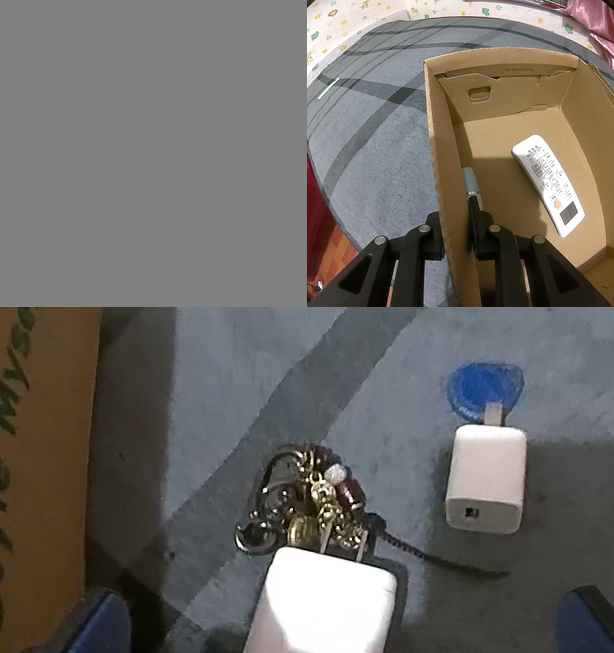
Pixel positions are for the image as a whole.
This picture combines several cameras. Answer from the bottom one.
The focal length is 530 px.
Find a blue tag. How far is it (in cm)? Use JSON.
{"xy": [480, 387], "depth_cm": 20.9}
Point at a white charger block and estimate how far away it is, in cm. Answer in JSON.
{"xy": [318, 636], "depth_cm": 15.6}
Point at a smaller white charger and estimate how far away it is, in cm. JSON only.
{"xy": [486, 478], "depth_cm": 17.4}
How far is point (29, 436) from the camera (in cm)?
15.6
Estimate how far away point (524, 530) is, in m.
0.18
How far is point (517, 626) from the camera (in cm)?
16.4
